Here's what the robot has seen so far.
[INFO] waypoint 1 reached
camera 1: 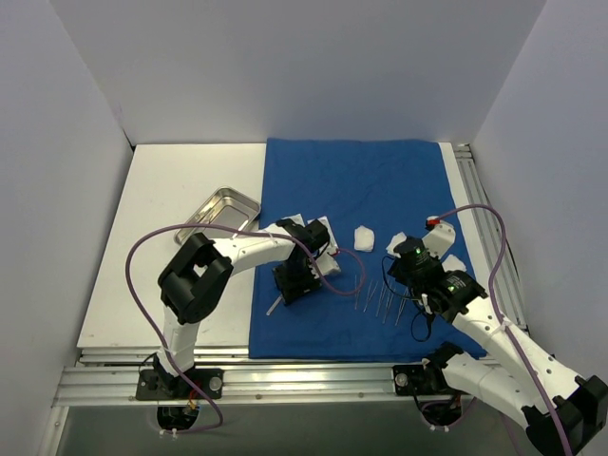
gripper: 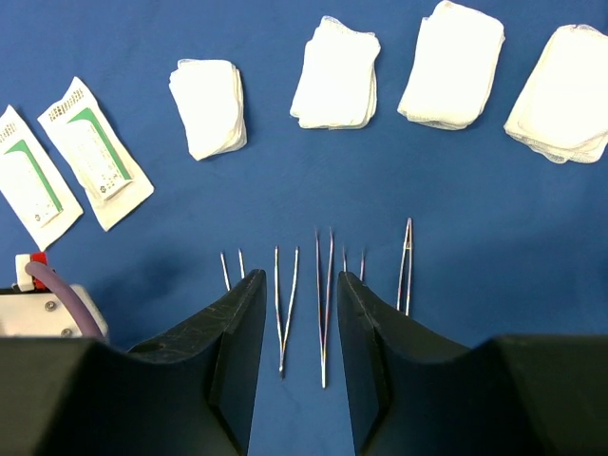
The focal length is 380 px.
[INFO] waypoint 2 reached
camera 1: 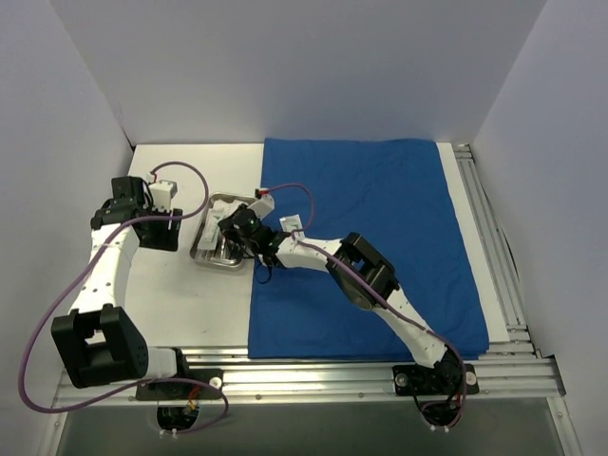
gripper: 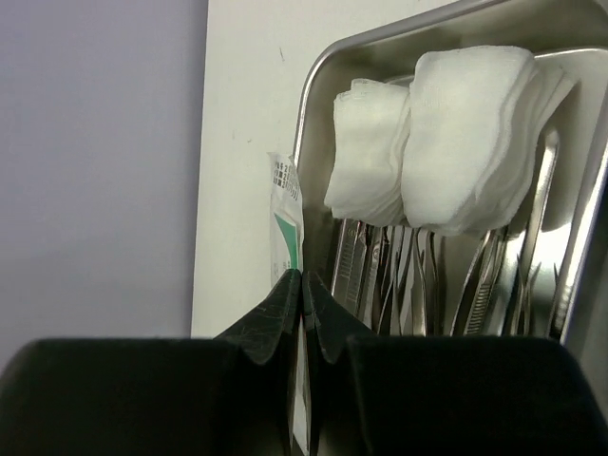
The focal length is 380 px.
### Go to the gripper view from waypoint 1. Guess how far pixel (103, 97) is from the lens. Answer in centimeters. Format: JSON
{"estimate_cm": 32.7}

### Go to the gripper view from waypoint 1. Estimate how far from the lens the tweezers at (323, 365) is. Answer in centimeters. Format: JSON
{"estimate_cm": 27.2}

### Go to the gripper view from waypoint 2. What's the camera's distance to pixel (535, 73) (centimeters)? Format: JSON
{"estimate_cm": 13.8}

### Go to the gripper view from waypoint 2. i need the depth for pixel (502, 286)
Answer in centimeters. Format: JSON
{"estimate_cm": 16.0}

